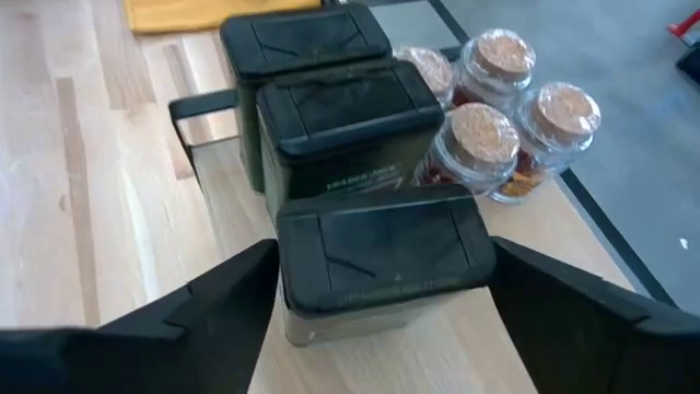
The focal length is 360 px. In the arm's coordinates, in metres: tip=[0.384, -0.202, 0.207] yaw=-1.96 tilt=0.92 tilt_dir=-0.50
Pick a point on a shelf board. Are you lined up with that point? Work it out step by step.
Shelf board: pixel (459, 350)
Going straight down, the gripper lands at: (383, 257)
Error right in the image ~ 0.050 m
Error up in the image ~ -0.016 m
Image right, in the arm's axes = (cos(yaw), sin(yaw)) = (cos(-1.96), sin(-1.96)) = (-0.379, -0.925)
Image up, in the arm's axes = (-sin(yaw), cos(yaw)) = (0.925, -0.379)
Move = error right * image right + error up * image up = 0.050 * (-0.379, -0.925) + (-0.016) * (0.925, -0.379) = (-0.034, -0.040) m
New position = tip + move = (0.384, -0.202) + (-0.034, -0.040) = (0.350, -0.242) m
Distance to move = sqrt((-0.034)**2 + (-0.040)**2) = 0.052 m
Lined up (within 0.02 m)? 0.052 >= 0.02, so no
